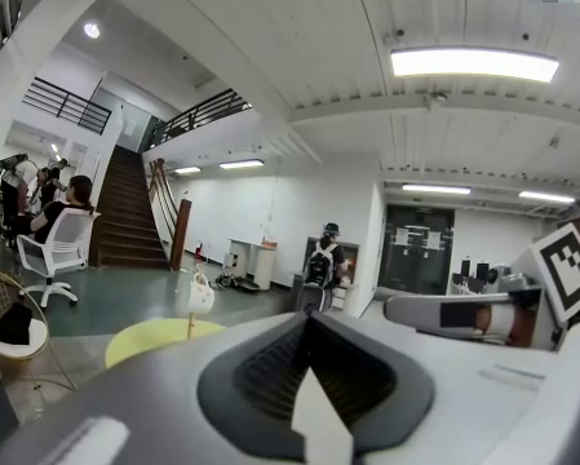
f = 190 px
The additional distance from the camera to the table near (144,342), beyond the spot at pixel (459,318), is 0.50 meters.
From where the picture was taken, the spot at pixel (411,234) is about 4.95 meters away.
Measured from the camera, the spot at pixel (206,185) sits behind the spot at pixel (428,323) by 4.95 meters.
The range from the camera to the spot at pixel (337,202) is 3.22 meters.
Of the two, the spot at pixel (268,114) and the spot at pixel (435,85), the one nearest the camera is the spot at pixel (435,85).
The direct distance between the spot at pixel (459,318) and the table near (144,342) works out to 0.92 meters.
